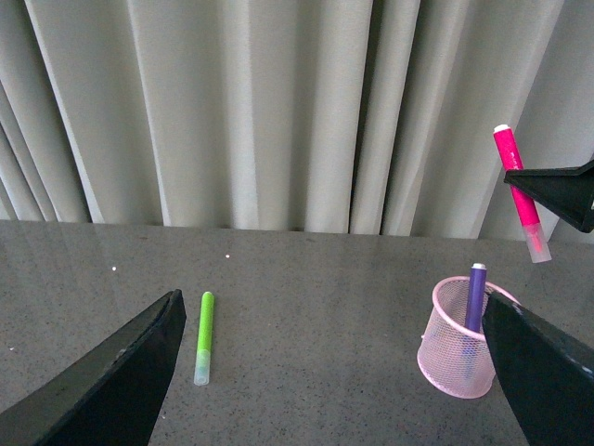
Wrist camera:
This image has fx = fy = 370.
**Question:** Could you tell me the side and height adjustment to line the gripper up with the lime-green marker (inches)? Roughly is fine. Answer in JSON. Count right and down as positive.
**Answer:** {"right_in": -5, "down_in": 10}

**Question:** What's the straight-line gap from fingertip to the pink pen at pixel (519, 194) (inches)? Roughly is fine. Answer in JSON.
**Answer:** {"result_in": 11}

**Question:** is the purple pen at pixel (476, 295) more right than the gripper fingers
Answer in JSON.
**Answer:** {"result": true}

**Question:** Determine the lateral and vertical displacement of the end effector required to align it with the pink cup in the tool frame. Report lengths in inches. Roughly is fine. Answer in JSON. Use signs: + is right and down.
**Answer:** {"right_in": 6, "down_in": 8}

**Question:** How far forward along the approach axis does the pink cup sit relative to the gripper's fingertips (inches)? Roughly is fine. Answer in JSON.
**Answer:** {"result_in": 7}

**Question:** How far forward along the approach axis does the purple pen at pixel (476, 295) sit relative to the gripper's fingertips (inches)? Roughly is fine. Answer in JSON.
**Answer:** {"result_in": 9}

